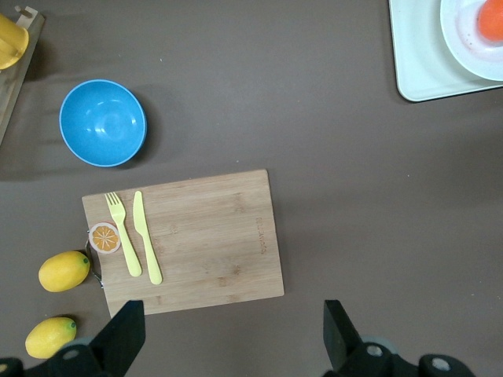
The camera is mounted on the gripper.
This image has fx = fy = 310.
The wooden cutting board at <212, 228> is roughly 32.1 cm across.
The distance between the lens and the orange at <104, 235> is 53.9 cm.
The plate at <481, 55> has a depth from the camera of 51.4 cm.
The real width of the orange at <104, 235> is roughly 5.4 cm.
